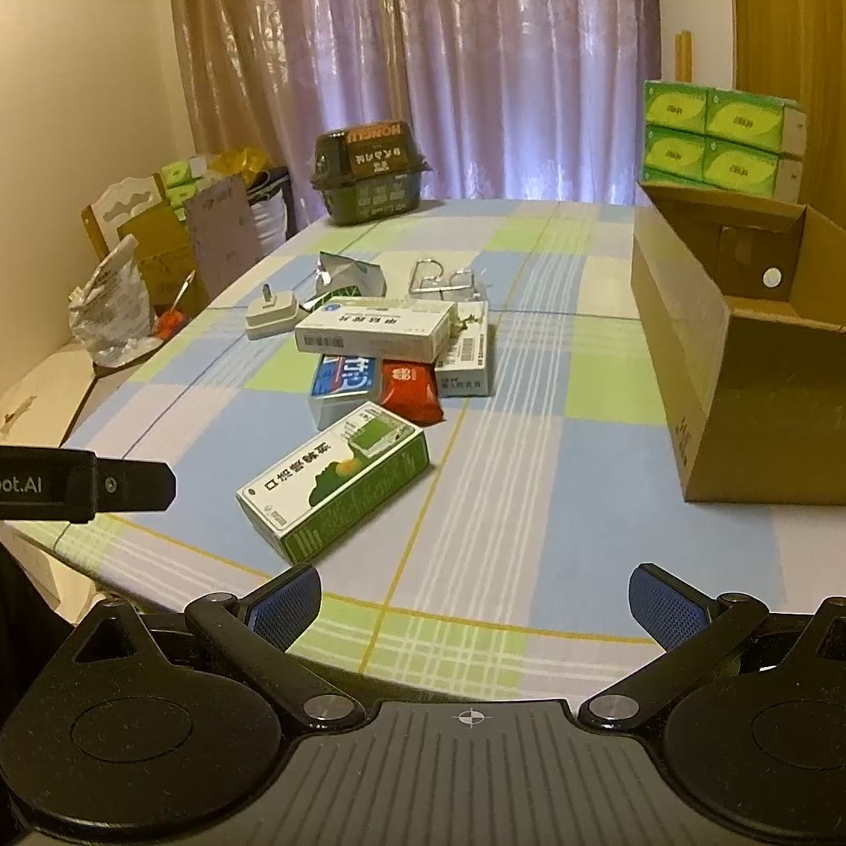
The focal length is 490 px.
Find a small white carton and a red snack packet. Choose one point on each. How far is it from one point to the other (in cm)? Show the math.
Small white carton: at (372, 327), depth ≈ 36.7 cm
Red snack packet: at (408, 386), depth ≈ 35.4 cm
Difference across the image ≈ 5.7 cm
Depth difference = 36.7 - 35.4 = 1.3 cm
Total distance = sqrt(difference across the image^2 + depth difference^2) = sqrt(5.7^2 + 1.3^2) = 5.8 cm
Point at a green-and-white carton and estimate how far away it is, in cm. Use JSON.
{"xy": [314, 494], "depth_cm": 27.1}
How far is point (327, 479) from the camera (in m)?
0.280
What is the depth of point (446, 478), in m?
0.319
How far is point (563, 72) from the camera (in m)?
1.214
